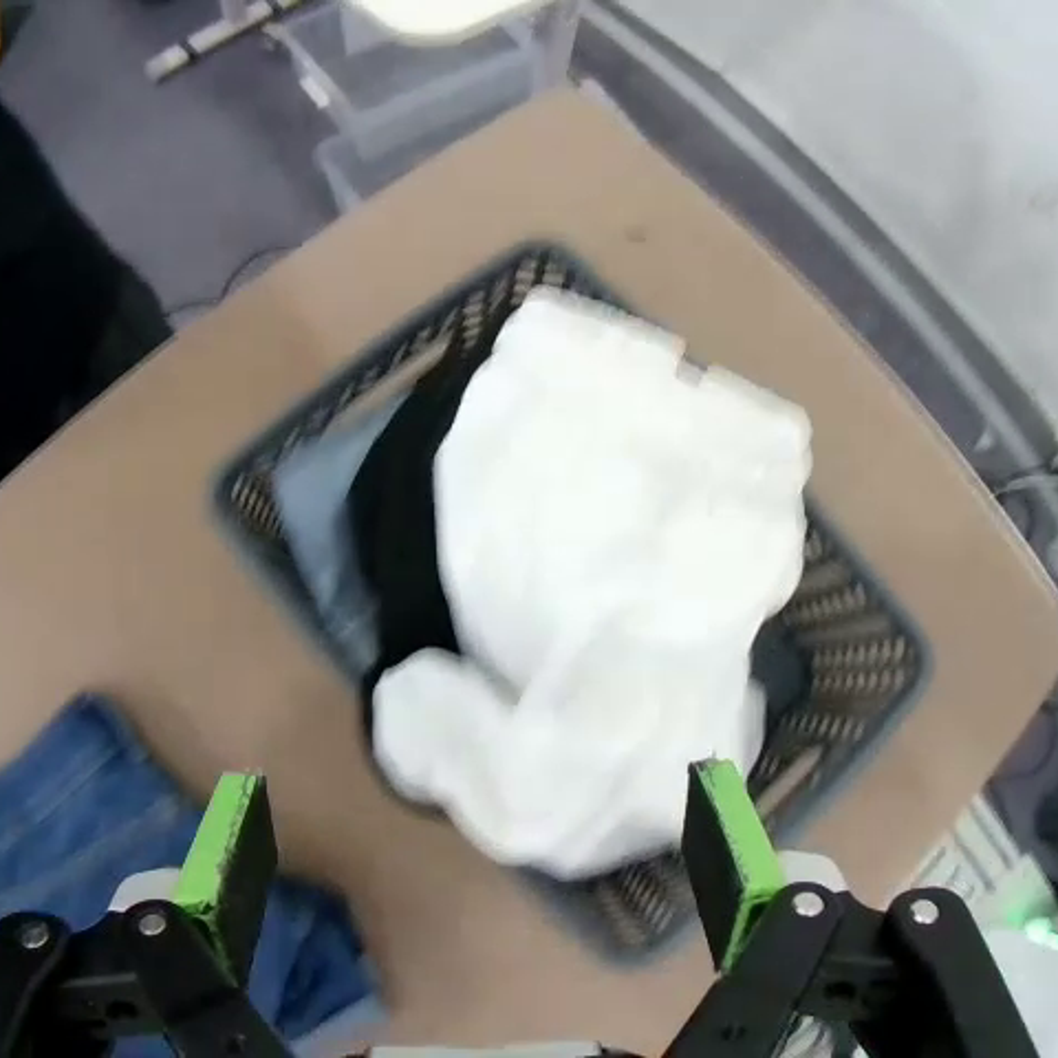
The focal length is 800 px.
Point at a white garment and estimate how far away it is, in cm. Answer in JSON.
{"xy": [620, 490], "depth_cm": 25.4}
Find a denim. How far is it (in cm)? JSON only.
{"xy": [80, 814], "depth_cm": 40.3}
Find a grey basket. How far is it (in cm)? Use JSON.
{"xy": [869, 660], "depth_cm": 38.7}
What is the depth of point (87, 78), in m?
1.607
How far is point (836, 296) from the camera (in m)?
1.522
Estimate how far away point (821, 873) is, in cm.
10.3
